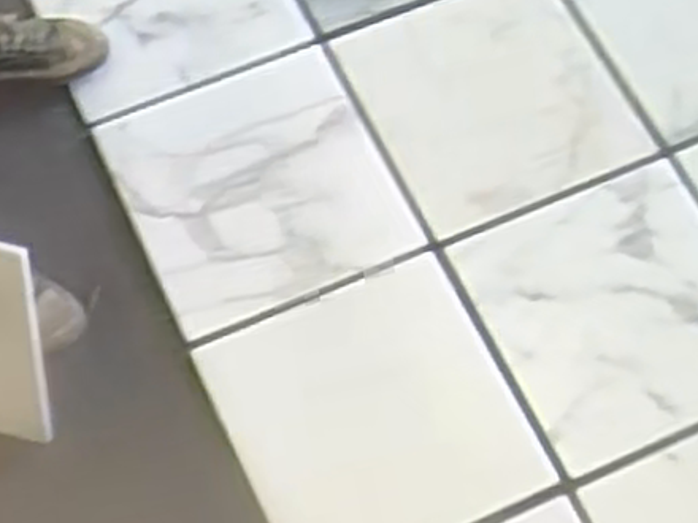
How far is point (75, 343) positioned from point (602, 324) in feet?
1.893

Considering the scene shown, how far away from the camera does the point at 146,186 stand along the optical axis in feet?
4.448

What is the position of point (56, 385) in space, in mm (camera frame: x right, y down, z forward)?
(-319, 135, 1300)

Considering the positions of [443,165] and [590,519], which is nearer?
[590,519]

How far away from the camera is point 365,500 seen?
1245mm

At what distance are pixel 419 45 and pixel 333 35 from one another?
10.1cm

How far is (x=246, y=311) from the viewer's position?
4.283ft

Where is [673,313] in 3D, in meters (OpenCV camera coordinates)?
(0.349, 0.056, 1.313)

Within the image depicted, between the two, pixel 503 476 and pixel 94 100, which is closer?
pixel 503 476

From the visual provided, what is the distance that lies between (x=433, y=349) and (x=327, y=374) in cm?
11.7

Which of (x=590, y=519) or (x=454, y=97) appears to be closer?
(x=590, y=519)

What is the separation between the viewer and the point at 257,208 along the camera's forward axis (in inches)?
53.14

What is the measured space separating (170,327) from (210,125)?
23.7 centimetres

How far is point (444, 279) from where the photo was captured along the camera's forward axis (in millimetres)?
1326

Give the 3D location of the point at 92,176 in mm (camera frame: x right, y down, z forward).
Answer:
(-290, -96, 1364)

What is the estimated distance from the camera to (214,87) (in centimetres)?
138.8

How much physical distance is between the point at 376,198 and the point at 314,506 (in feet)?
1.151

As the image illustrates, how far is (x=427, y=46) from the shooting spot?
4.705ft

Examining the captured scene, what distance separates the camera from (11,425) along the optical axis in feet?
4.020

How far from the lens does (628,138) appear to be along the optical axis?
1.394 meters

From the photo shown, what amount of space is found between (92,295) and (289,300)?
21.5cm
